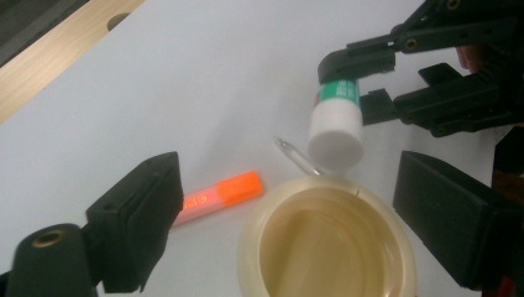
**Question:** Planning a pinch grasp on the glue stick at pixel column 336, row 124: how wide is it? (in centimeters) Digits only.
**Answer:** 2.9

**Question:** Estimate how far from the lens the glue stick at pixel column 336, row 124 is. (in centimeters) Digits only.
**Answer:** 15.1

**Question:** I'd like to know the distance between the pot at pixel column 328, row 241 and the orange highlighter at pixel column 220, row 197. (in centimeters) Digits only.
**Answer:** 10.5

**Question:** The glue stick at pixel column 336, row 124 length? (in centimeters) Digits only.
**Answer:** 5.5

